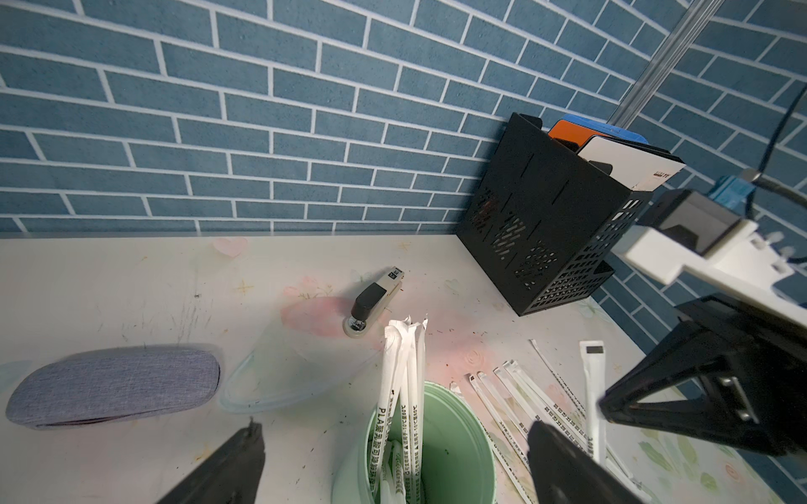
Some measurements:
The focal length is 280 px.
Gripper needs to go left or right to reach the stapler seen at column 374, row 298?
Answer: left
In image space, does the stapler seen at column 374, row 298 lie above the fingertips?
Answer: yes
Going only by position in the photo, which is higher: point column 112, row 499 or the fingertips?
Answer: the fingertips
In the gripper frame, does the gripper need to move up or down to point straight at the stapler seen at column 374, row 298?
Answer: down
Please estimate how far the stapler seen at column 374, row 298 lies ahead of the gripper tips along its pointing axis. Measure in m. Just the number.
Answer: 0.297
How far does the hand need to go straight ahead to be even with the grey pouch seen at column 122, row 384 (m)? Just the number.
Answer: 0.141
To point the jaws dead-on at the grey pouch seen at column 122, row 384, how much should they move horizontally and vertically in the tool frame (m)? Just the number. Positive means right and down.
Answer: (-0.272, 0.134)
